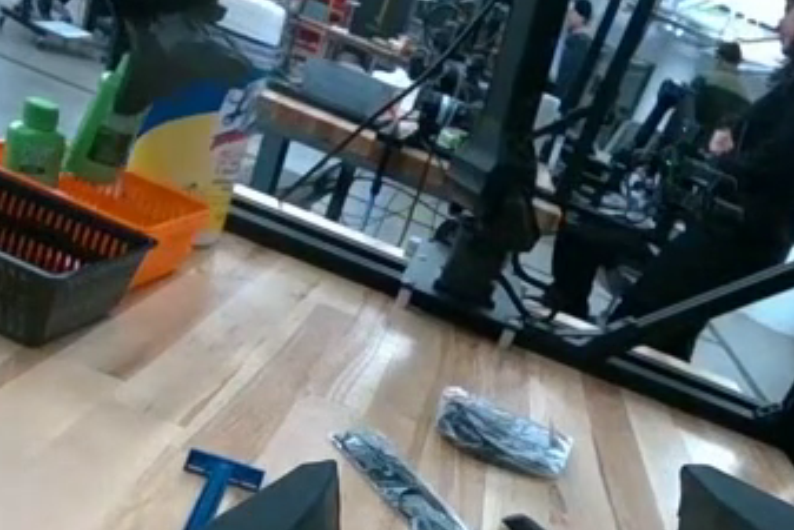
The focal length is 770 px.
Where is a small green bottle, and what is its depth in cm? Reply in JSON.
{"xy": [36, 142], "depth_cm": 52.1}
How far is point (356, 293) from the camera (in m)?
0.734
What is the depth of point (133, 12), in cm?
48.9
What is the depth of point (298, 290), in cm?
68.2
